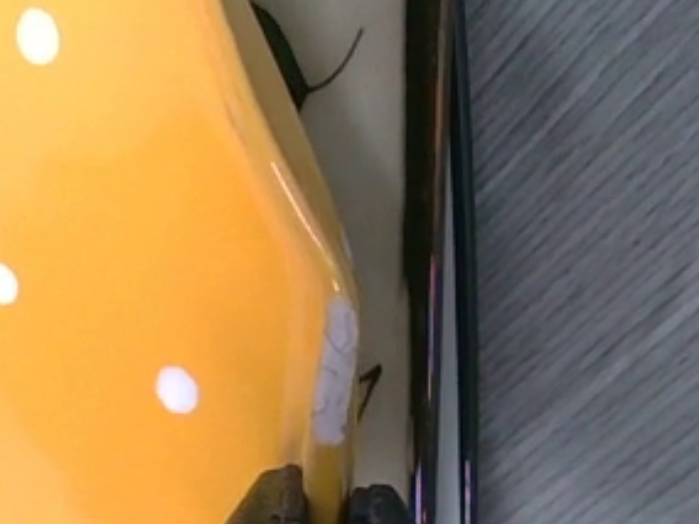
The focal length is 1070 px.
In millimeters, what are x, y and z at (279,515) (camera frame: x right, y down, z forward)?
(-8, 30, 123)

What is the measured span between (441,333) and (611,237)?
0.126 feet

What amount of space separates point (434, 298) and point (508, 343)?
0.04 m

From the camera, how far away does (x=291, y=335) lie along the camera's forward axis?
0.462 feet

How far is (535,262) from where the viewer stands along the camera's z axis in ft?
0.64

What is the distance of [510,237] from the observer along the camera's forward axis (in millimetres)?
197

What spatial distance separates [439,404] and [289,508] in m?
0.05

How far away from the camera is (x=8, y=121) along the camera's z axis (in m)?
0.15

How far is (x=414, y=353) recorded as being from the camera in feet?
0.56

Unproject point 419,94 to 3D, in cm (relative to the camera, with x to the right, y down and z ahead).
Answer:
(1.0, -2.4, 16.1)

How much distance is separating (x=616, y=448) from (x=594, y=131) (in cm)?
5.9

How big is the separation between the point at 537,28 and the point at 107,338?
9.1 cm

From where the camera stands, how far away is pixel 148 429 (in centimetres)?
15.3

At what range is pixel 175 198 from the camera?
143mm

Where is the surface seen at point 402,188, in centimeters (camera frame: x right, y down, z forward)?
(0.8, -1.1, 16.5)

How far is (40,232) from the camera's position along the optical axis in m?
0.15

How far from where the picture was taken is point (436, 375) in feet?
0.57

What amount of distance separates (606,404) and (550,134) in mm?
51
